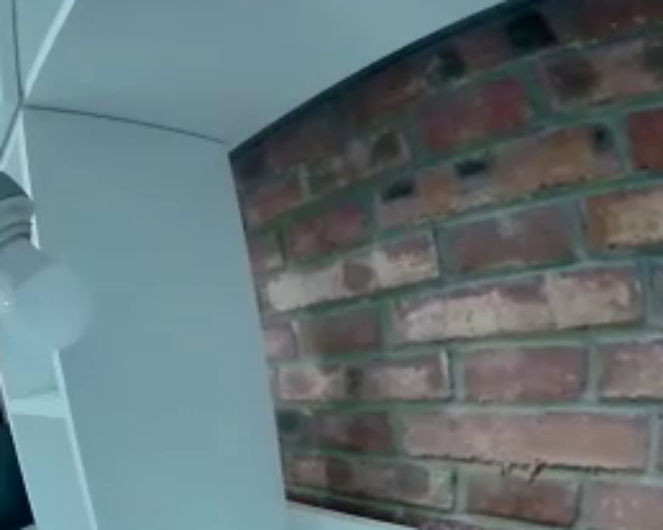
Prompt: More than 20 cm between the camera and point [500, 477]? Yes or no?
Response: Yes

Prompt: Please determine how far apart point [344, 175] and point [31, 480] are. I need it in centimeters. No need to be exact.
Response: About 55 cm

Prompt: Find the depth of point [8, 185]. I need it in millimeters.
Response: About 153 mm

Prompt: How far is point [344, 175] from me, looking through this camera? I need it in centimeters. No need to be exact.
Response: About 46 cm

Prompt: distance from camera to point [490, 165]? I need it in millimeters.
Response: About 382 mm

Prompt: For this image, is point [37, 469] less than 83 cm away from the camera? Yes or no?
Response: Yes

